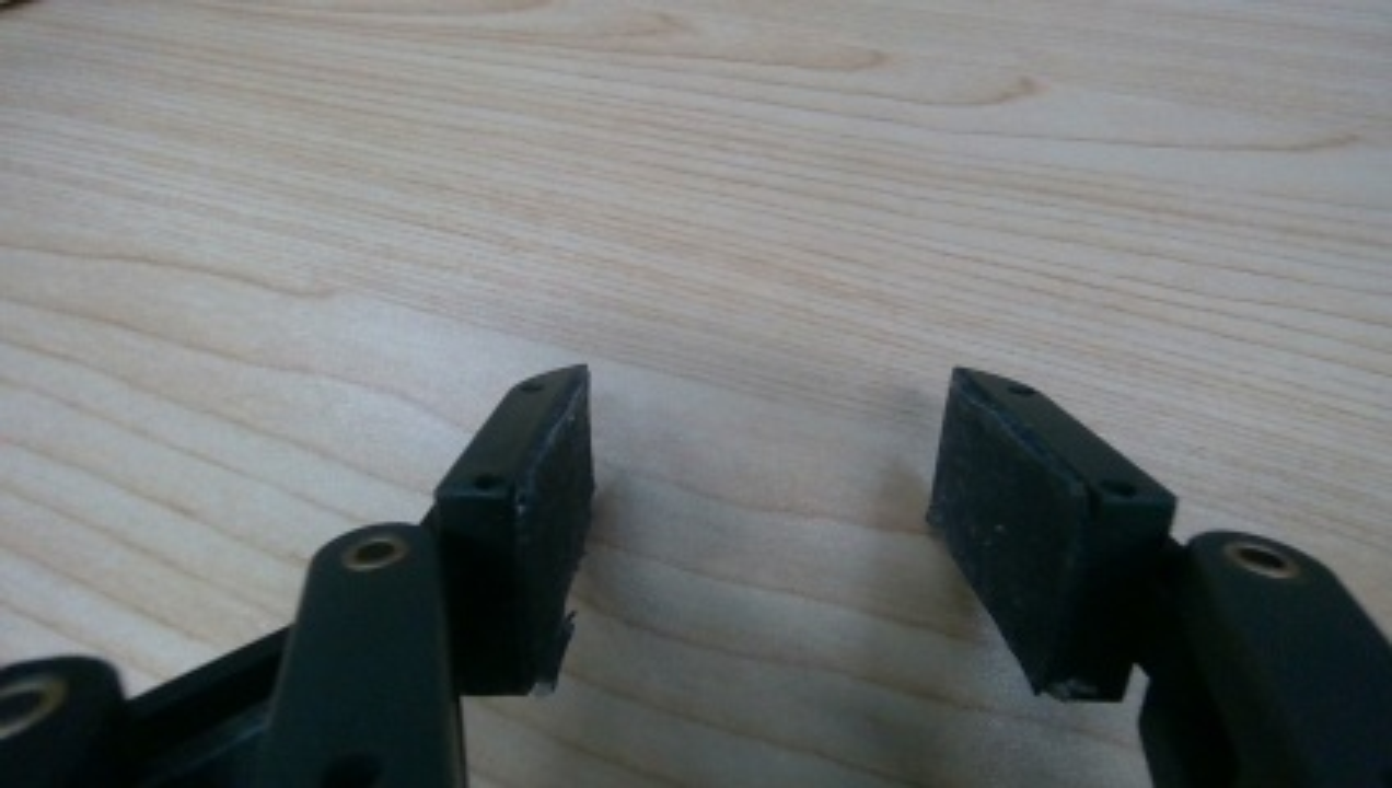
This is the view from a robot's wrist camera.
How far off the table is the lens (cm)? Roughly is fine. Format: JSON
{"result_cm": 10}
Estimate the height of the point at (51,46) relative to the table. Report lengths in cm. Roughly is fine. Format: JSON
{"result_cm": 0}
